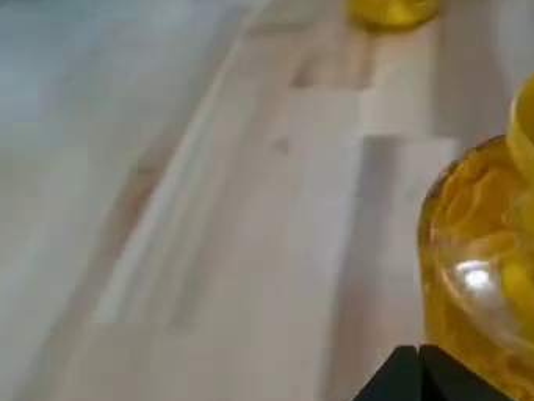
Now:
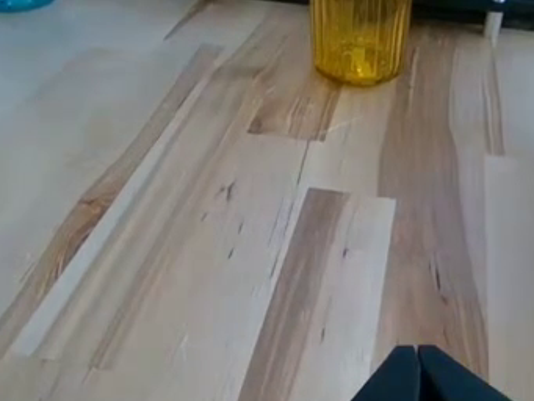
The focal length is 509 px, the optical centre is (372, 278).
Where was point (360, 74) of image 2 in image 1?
[399, 17]
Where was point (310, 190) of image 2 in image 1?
[364, 138]
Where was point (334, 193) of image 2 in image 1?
[388, 139]
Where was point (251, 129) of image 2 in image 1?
[295, 84]
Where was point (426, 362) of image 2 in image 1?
on the gripper
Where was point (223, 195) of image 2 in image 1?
[277, 151]
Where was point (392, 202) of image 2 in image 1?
[447, 143]
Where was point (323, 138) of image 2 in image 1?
[370, 85]
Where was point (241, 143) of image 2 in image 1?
[288, 98]
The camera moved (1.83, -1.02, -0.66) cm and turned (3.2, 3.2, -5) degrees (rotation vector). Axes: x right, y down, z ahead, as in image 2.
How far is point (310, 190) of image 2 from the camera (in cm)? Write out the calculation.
Same point in image 1: (364, 138)
Lens distortion: small
Without the rotation = (364, 138) rotated by (-3.2, -3.2, 5) degrees = (347, 167)
Parallax in x = 347 - 310 = 37 px
Pixels from centre = 347 - 372 = -25 px
Depth = (focal length * move right - pixels from centre * move ahead) / parallax = (509 * 1.83 - (-25) * (-0.66)) / 37 = (931.47 - 16.5) / 37 = 914.97 / 37 = 24.7 cm
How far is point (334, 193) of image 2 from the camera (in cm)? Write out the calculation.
Same point in image 1: (388, 139)
Lens distortion: small
Without the rotation = (388, 139) rotated by (-3.2, -3.2, 5) degrees = (370, 170)
Parallax in x = 370 - 334 = 36 px
Pixels from centre = 370 - 372 = -2 px
Depth = (focal length * move right - pixels from centre * move ahead) / parallax = (509 * 1.83 - (-2) * (-0.66)) / 36 = (931.47 - 1.32) / 36 = 930.15 / 36 = 25.8 cm
